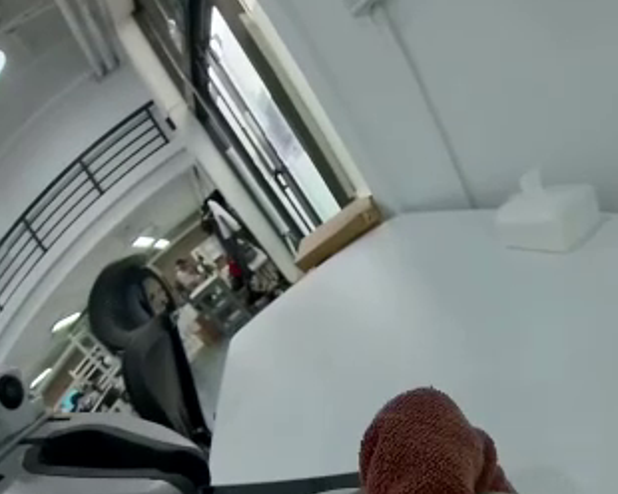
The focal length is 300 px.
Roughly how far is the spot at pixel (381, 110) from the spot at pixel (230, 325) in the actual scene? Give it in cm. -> 377.5
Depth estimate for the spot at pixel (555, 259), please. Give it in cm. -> 25.5
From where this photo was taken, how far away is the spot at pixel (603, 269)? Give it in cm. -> 19.7
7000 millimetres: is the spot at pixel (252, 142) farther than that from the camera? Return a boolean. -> false
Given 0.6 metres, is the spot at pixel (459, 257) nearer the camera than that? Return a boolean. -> true
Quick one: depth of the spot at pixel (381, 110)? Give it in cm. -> 73.9
